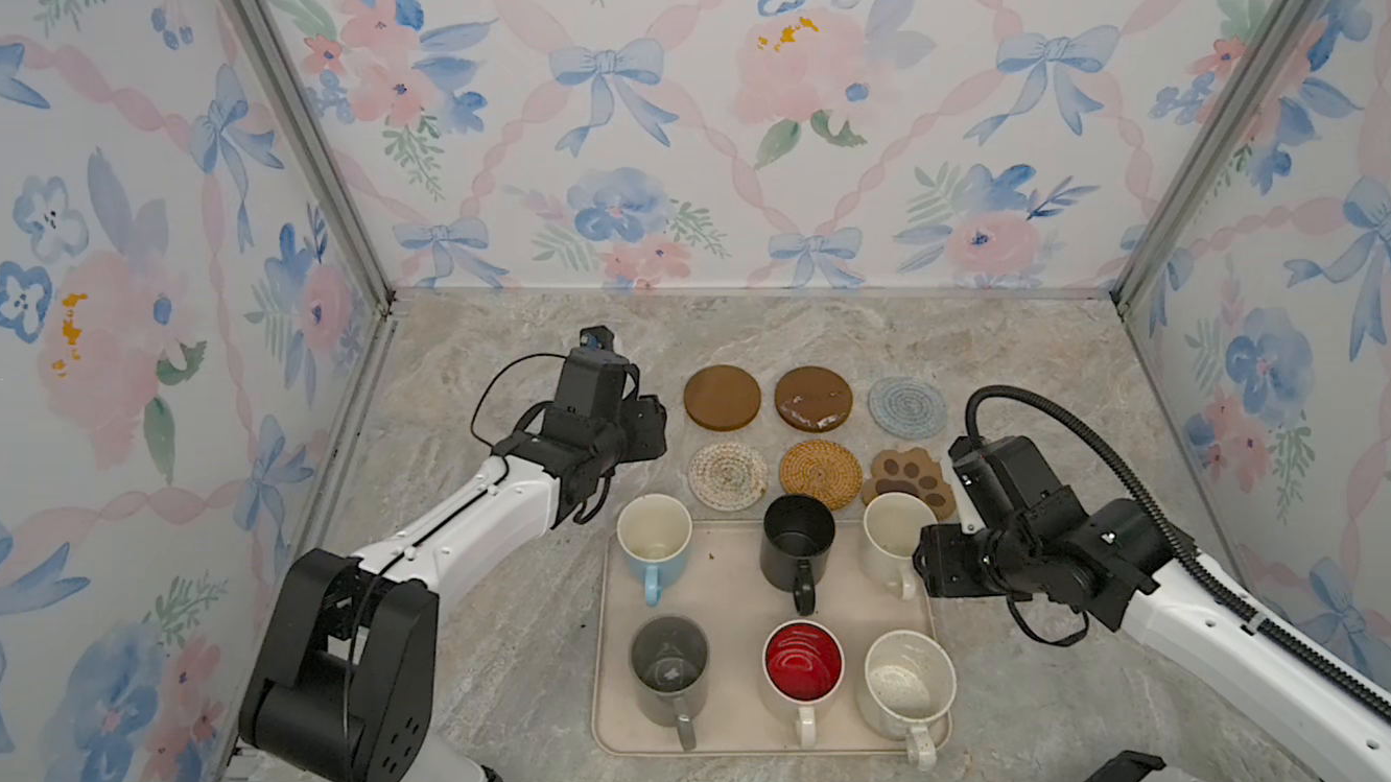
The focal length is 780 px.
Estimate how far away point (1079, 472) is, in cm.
102.7
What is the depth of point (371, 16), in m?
0.923
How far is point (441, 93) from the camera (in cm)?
100.3
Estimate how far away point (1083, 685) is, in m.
0.854
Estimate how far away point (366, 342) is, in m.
1.225
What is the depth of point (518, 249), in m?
1.206
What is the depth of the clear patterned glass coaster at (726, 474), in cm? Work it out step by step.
Physical span ≈ 9.9 cm
Endpoints: (688, 474), (764, 474)
Span in the image = 764 - 688 = 76 px
Distance from the camera = focal length * physical span / span in the image = 780 * 9.9 / 76 = 101.6 cm
